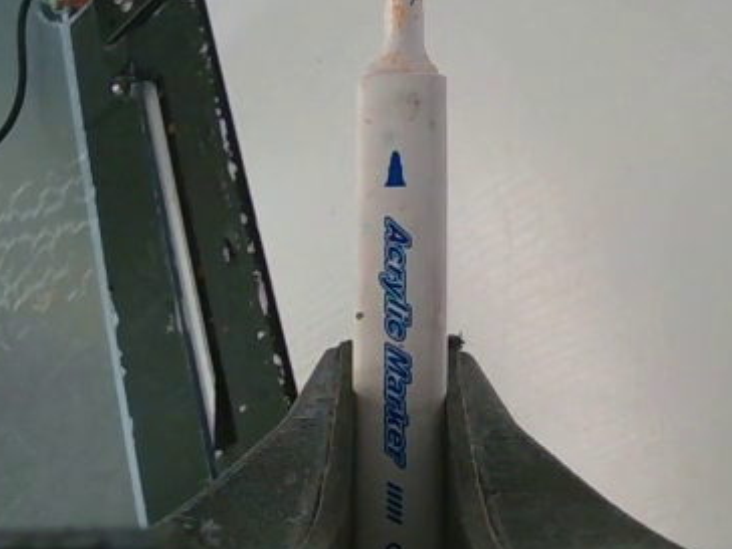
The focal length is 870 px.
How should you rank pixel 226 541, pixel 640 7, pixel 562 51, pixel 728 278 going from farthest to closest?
1. pixel 562 51
2. pixel 640 7
3. pixel 728 278
4. pixel 226 541

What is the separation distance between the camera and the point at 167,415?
48.0 cm

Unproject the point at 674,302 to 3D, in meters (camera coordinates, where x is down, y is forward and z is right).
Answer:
(0.010, 0.307, 0.112)

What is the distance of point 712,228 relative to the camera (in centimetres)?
30.2

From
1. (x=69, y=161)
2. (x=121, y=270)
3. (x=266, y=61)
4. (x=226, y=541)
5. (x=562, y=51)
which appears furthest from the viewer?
(x=69, y=161)

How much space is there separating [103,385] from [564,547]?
48.4cm

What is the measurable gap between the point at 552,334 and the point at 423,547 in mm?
241

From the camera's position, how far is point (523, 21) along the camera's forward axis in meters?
0.366

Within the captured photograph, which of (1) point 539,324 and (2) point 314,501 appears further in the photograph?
(1) point 539,324

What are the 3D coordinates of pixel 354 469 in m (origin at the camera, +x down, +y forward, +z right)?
(0.024, 0.109, -0.001)

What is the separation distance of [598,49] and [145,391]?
1.006 ft

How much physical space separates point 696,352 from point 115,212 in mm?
364

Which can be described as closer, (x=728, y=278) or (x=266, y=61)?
(x=728, y=278)

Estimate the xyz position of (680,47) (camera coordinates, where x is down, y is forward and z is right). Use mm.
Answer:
(-85, 318, 118)

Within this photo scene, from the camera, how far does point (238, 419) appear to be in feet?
1.463

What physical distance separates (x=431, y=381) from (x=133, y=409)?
0.414 m

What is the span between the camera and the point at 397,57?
0.119 meters

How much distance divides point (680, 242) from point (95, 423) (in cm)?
36.0

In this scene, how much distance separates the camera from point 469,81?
1.247 ft

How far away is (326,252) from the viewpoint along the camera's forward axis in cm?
42.3

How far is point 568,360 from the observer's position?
0.332m

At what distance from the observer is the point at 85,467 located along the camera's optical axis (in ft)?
1.719

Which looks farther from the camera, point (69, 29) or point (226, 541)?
point (69, 29)
